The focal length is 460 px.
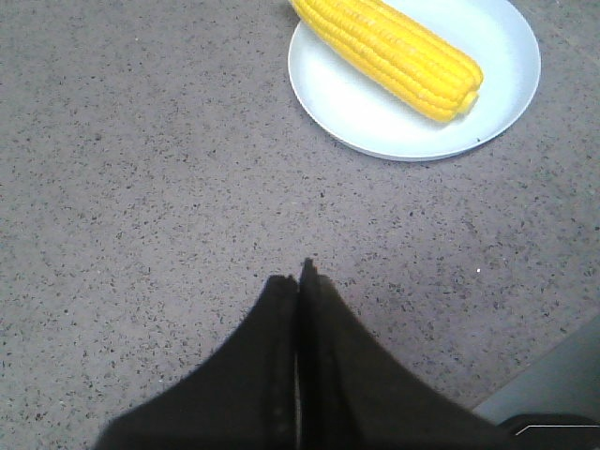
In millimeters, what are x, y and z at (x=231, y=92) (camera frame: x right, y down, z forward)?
(-56, -90, 370)

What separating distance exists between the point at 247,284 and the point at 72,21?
1.013ft

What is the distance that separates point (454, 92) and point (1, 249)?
1.073 feet

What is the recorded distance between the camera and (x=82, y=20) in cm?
42.5

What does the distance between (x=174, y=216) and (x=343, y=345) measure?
10.25 inches

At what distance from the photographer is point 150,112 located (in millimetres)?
368

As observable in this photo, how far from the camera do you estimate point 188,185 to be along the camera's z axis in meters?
0.34

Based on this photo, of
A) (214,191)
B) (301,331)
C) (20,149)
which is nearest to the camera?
(301,331)

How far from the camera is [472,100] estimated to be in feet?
1.02

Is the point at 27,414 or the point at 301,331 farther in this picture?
the point at 27,414

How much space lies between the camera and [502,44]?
0.36m

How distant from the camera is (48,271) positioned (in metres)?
0.31

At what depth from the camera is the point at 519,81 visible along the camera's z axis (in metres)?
0.34

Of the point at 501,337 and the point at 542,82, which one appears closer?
the point at 501,337

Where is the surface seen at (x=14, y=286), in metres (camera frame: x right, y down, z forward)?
(-0.192, 0.055, 0.311)

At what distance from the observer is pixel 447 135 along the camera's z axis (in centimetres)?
32.9

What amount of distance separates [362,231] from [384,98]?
10.9 centimetres

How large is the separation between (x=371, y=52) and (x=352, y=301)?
0.17 m

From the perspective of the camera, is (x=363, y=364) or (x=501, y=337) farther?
(x=501, y=337)

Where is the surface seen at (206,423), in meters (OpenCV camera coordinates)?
(-0.012, 0.027, 0.058)

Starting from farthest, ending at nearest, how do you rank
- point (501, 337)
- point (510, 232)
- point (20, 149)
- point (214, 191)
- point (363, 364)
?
point (20, 149), point (214, 191), point (510, 232), point (501, 337), point (363, 364)

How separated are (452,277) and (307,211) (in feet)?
0.34

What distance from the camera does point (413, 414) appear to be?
0.06 metres
